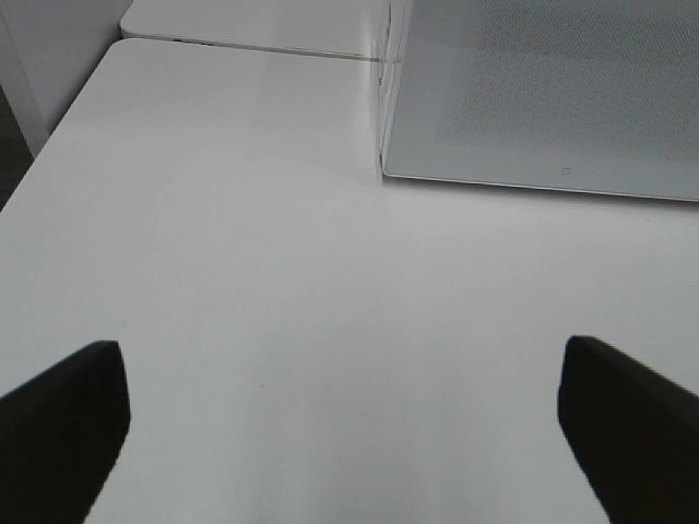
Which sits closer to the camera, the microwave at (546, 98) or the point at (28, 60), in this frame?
the microwave at (546, 98)
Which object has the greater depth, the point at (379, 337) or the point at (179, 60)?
the point at (179, 60)
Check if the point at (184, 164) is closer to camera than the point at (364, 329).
no
